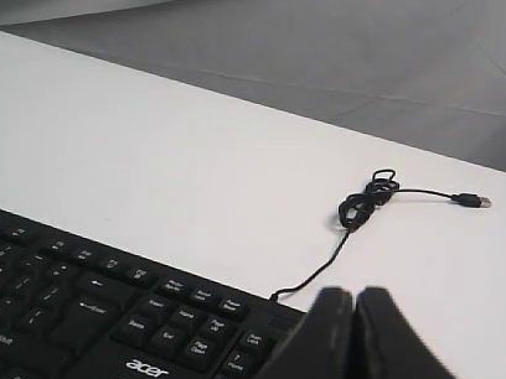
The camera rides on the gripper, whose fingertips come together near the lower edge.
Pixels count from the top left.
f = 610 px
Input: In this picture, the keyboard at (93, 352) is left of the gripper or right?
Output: left
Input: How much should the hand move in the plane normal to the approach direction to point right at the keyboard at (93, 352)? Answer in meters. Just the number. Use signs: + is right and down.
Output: -0.132, 0.118
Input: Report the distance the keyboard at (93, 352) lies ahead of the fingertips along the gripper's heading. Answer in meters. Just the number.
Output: 0.175
